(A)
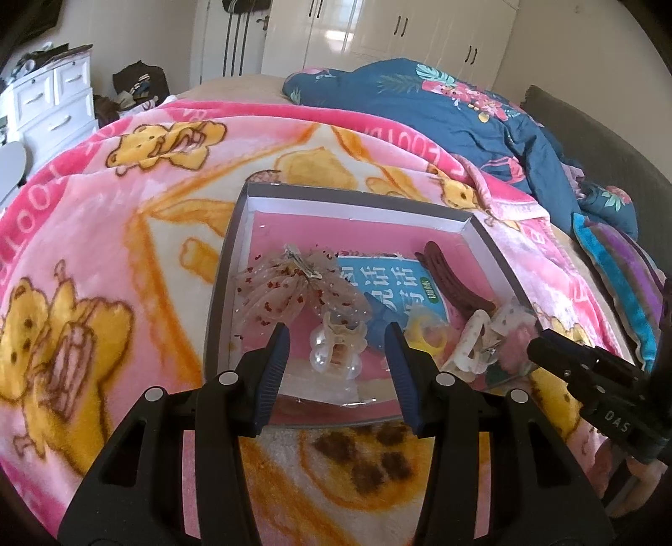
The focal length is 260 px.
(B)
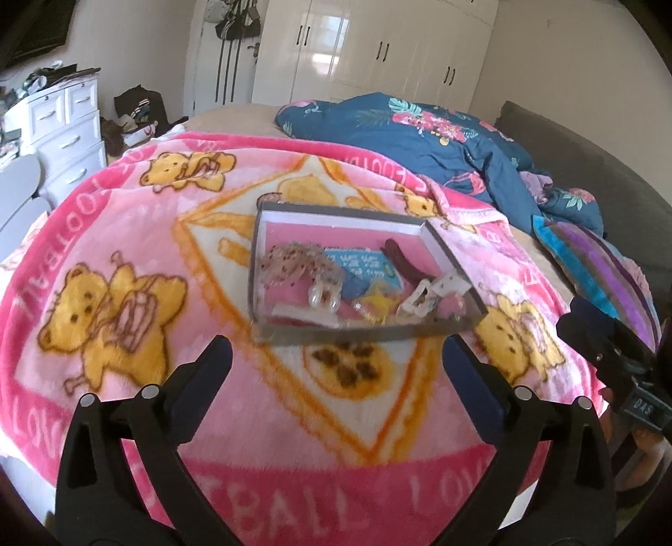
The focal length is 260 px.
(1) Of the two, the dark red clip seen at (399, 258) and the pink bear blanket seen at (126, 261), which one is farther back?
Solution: the dark red clip
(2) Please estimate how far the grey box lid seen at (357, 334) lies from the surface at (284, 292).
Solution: 97 mm
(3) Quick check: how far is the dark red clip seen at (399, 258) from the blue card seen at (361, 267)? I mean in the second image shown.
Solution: 68 mm
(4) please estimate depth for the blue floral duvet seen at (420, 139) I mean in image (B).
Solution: 606 mm
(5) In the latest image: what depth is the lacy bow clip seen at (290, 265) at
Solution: 286 mm
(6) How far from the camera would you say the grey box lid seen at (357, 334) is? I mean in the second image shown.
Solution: 261 mm
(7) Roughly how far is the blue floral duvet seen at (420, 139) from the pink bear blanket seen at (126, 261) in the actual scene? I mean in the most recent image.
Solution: 700 mm
